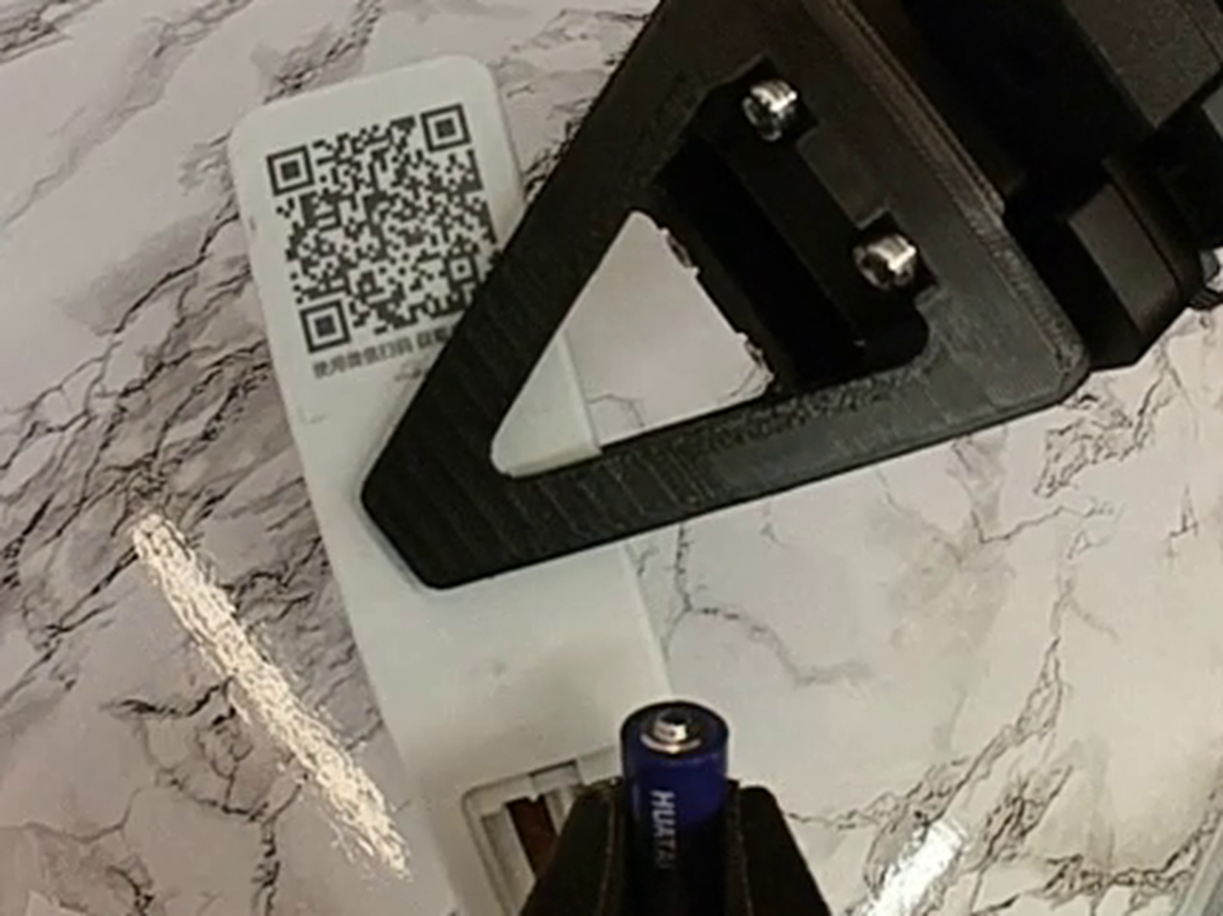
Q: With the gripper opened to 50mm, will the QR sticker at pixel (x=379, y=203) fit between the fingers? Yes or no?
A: Yes
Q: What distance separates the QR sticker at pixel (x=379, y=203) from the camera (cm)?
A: 11.0cm
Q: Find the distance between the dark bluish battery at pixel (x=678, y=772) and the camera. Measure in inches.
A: 3.2in
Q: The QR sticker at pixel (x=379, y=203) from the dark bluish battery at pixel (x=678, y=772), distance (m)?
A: 0.072m
